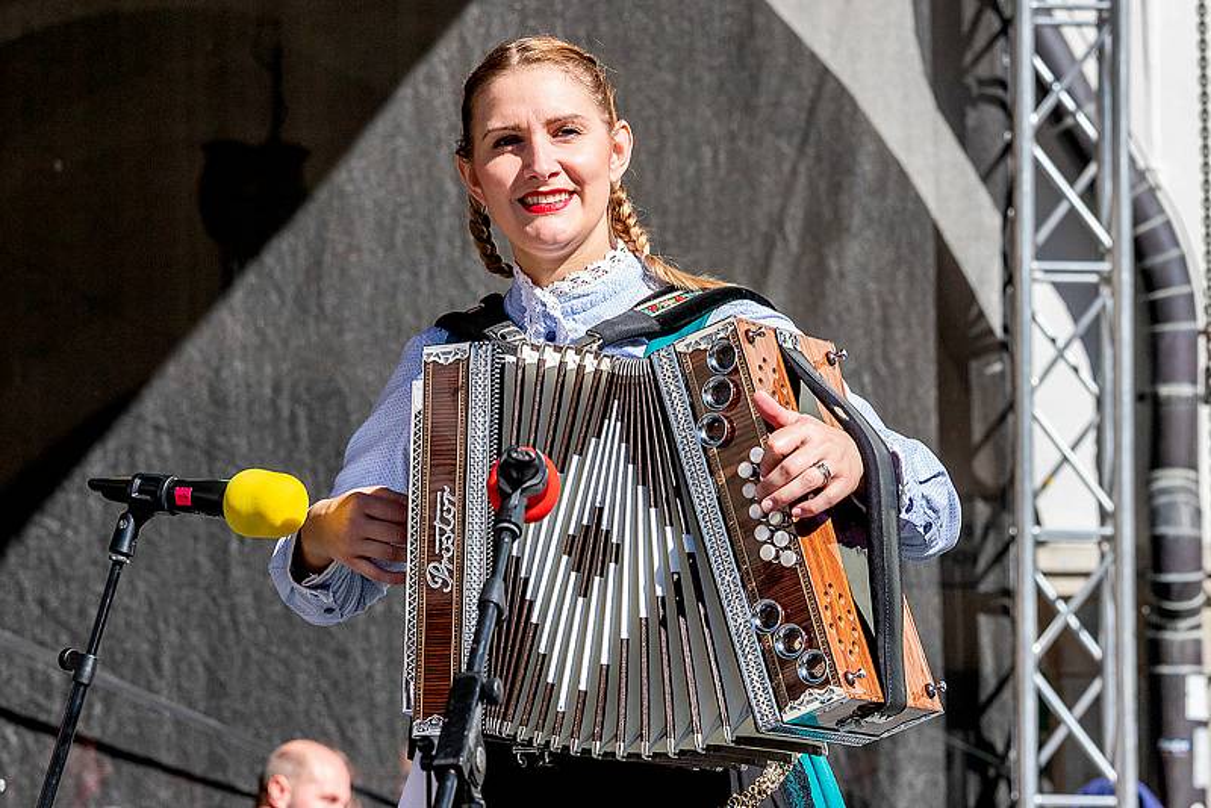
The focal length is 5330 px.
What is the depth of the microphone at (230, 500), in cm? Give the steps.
Opposite edges: (90, 488), (307, 488)
Real span across the line of sight ≈ 20.0 cm
Span in the image = 307 - 90 = 217 px
Depth = focal length * real span / span in the image = 5330 * 20.0 / 217 = 491.2 cm
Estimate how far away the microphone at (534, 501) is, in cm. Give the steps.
Opposite edges: (525, 447), (525, 523)
Real span across the line of sight ≈ 6.8 cm
Span in the image = 523 - 447 = 76 px
Depth = focal length * real span / span in the image = 5330 * 6.8 / 76 = 476.9 cm
